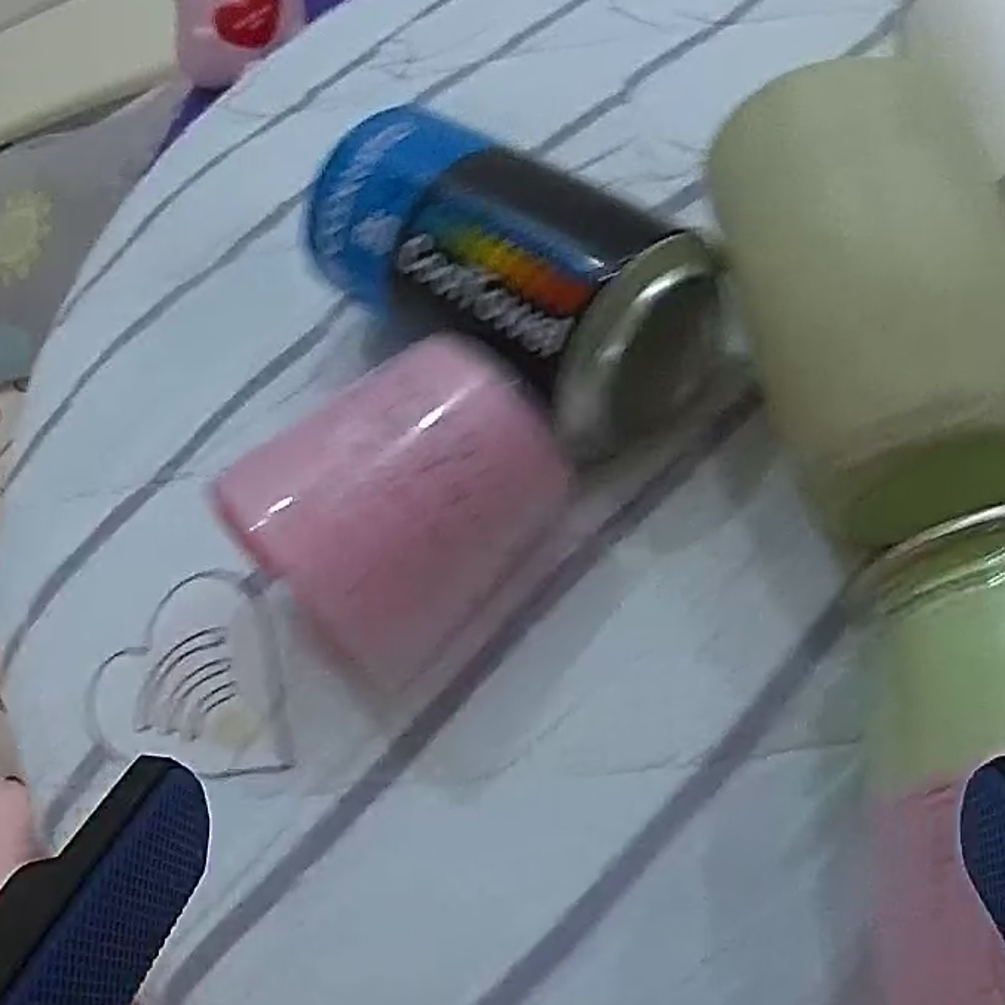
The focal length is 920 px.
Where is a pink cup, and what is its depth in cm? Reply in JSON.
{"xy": [395, 506], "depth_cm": 19.1}
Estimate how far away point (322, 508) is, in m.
0.187
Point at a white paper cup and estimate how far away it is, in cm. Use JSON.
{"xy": [998, 24], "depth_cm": 22.5}
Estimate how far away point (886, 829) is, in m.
0.150
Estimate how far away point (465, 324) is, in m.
0.219
